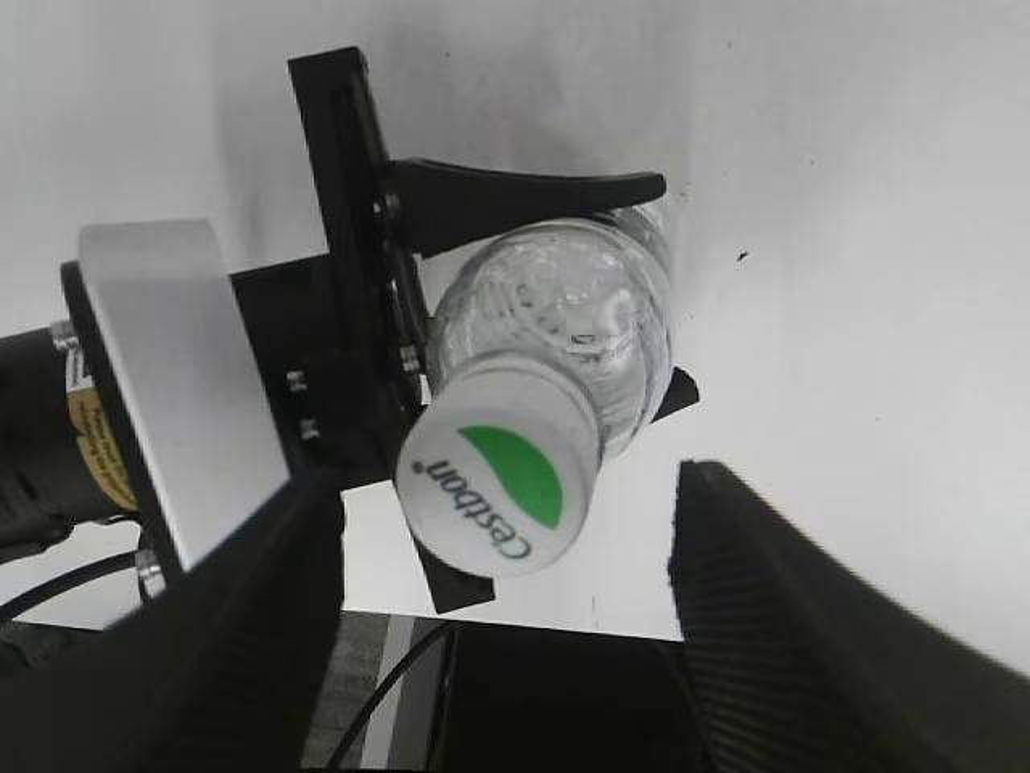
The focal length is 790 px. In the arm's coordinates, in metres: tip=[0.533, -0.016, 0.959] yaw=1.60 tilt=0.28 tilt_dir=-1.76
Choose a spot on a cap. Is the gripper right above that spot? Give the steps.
Cap: at (499, 462)
Spot straight below the gripper: (519, 506)
Gap right in the image ≈ -0.003 m
Gap up in the image ≈ 0.007 m
Image right, in the arm's axes = (cos(yaw), sin(yaw)) = (cos(1.60), sin(1.60)) = (-0.029, 1.000)
Image up, in the arm's axes = (-sin(yaw), cos(yaw)) = (-1.000, -0.029)
Move = gap right × image right + gap up × image up = -0.003 × (-0.029, 1.000) + 0.007 × (-1.000, -0.029) = (-0.007, -0.003) m
New position = tip + move = (0.533, -0.016) + (-0.007, -0.003) = (0.526, -0.019) m
Length of the move = √((-0.007)² + (-0.003)²) = 0.008 m
Lined up (within 0.02 m)? 0.008 < 0.02, so yes
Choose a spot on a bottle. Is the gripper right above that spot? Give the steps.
Bottle: at (549, 338)
Spot straight below the gripper: (519, 506)
Gap right in the image ≈ -0.007 m (measured parallel to the ground, though from here the point appears right of the landing spot)
Gap up in the image ≈ 0.008 m
Image right, in the arm's axes = (cos(yaw), sin(yaw)) = (cos(1.60), sin(1.60)) = (-0.029, 1.000)
Image up, in the arm's axes = (-sin(yaw), cos(yaw)) = (-1.000, -0.029)
Move = gap right × image right + gap up × image up = -0.007 × (-0.029, 1.000) + 0.008 × (-1.000, -0.029) = (-0.008, -0.007) m
New position = tip + move = (0.533, -0.016) + (-0.008, -0.007) = (0.525, -0.023) m
Length of the move = √((-0.008)² + (-0.007)²) = 0.011 m
Lined up (within 0.02 m)? 0.011 < 0.02, so yes
